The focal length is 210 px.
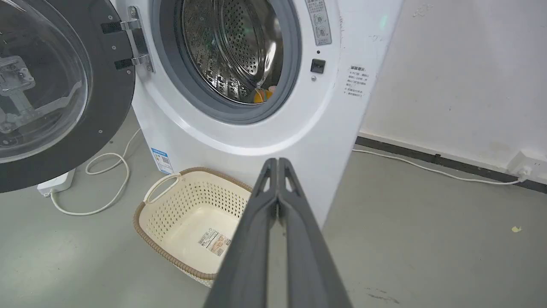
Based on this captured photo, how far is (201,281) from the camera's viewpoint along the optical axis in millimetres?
443

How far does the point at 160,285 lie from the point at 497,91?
47.18 inches

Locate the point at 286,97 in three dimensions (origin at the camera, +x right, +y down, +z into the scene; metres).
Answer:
(0.030, -0.111, 0.424)

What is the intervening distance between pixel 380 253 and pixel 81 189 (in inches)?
40.56

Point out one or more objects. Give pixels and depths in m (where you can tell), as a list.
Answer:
- dark baseboard (449, 162): 0.863 m
- looped cord (128, 172)
- white power strip (55, 183)

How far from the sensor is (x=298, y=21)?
13.19 inches

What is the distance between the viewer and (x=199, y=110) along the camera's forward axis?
53.7cm

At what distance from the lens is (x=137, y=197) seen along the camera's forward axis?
0.72 metres

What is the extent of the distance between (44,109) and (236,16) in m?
0.60

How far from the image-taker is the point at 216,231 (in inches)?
24.78

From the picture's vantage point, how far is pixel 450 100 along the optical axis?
749 mm

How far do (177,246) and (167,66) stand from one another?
481mm

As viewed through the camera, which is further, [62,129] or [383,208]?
[383,208]

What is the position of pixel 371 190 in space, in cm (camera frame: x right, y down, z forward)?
(37.4, 14.2, 78.6)

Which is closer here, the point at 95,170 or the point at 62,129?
the point at 62,129

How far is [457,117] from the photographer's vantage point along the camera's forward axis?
0.77 m

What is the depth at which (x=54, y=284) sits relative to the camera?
498 mm

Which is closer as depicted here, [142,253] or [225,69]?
[142,253]
